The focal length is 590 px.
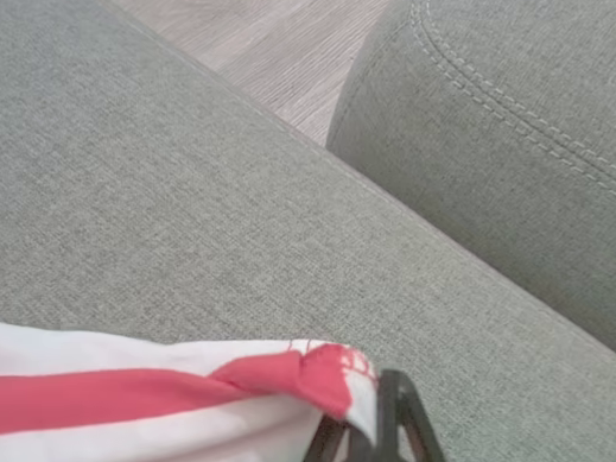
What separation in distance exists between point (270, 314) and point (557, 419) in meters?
0.096

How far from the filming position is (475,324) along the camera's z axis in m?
0.189

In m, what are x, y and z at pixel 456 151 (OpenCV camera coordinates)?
(0.076, -0.040, 0.306)

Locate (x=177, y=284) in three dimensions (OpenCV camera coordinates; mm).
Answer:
(-40, 17, 187)

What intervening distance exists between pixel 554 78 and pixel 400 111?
8.0 cm

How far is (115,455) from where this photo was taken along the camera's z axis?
0.457 ft

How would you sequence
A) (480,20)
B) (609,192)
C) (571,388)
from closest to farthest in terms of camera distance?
1. (571,388)
2. (609,192)
3. (480,20)

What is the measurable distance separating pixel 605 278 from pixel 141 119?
215 mm

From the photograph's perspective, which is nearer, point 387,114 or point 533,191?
point 533,191

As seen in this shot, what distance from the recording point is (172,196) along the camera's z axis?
0.667 ft

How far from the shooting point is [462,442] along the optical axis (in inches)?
6.34

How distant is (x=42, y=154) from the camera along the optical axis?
0.199 metres

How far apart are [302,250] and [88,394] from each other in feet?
0.271

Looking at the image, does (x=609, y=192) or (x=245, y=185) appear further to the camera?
(x=609, y=192)

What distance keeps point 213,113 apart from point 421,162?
0.134m

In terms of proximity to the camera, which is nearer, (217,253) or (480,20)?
(217,253)

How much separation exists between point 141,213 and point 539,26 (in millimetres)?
220

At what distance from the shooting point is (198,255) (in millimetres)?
193

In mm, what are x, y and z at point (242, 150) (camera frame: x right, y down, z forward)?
(-22, -28, 219)

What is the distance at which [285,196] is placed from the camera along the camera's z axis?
21.3 cm

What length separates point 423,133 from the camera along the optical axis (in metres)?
0.317

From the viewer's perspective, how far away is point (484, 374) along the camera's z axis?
177 millimetres

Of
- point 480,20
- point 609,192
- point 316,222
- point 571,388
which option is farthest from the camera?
point 480,20
